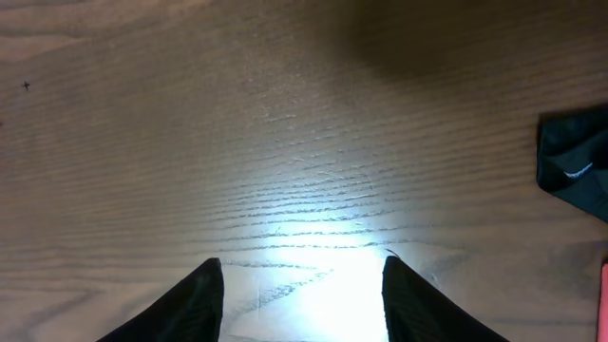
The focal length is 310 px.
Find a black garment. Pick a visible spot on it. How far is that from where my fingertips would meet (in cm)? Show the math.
Where the fingertips would meet: pixel (300, 282), depth: about 9.5 cm
Black garment: pixel (573, 131), depth: about 16.0 cm
Forward = object depth - fingertip depth = 16.0 - 9.5 = 6.5 cm
Right of the fingertips: about 14.3 cm
Down from the fingertips: about -5.5 cm
Straight-line distance = sqrt(forward^2 + right^2 + down^2) = sqrt(6.5^2 + 14.3^2 + (-5.5)^2) = 16.6 cm
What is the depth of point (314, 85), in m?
0.18
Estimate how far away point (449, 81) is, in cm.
16.9
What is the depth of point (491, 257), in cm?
18.8
